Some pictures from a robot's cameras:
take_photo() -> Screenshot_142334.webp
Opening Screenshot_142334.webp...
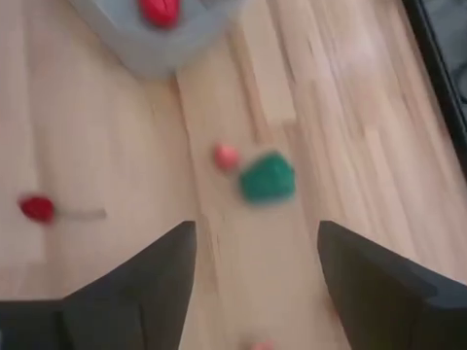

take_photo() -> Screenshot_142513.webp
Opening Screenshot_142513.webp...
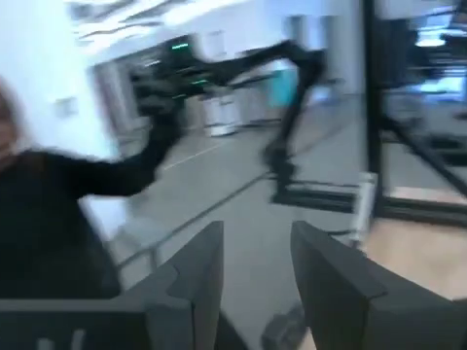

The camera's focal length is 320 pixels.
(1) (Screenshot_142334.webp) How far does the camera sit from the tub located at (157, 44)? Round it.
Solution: 10 inches.
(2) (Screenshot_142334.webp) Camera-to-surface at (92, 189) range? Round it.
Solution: 11 inches.
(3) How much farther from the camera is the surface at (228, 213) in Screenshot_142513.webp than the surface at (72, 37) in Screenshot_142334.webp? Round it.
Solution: 101 inches.
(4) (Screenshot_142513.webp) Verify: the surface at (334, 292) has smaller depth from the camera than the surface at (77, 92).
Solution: Yes.
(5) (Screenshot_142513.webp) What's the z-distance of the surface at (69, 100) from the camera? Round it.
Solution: 109 inches.
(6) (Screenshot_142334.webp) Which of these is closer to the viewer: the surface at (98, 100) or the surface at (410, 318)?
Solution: The surface at (410, 318).
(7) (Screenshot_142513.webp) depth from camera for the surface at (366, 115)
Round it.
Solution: 25 inches.
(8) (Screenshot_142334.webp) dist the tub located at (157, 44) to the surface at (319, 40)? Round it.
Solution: 10 inches.
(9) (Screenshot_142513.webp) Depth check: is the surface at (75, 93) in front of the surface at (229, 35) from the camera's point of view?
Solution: Yes.
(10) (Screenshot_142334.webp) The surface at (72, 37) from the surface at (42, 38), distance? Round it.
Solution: 1 inch.
